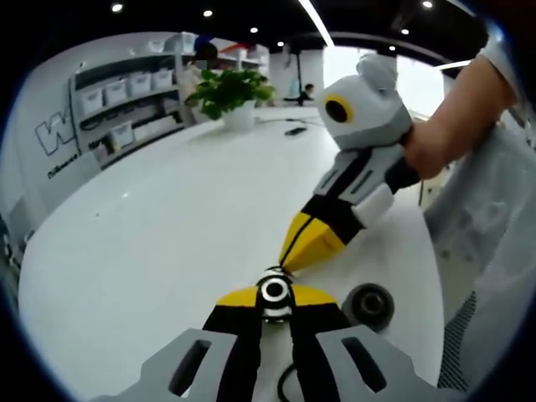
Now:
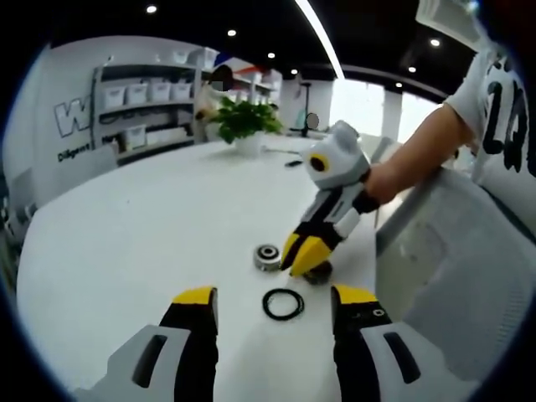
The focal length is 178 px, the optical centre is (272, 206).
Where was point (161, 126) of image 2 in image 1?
[148, 119]
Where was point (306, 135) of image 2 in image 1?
[302, 104]
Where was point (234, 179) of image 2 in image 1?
[222, 159]
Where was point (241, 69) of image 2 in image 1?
[225, 48]
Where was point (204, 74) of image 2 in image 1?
[185, 57]
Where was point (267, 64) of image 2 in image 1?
[251, 40]
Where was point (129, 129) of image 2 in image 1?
[114, 129]
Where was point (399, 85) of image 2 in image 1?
[392, 48]
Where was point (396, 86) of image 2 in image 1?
[390, 50]
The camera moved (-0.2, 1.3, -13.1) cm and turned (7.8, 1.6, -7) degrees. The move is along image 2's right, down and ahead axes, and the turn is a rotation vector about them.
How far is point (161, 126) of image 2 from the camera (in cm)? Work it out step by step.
Match in image 1: (148, 119)
Lens distortion: too large to triangulate
Depth by eye ~ 215.5 cm
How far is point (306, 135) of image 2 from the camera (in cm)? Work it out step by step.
Match in image 1: (302, 104)
Lens distortion: too large to triangulate
Depth by eye ~ 211.3 cm
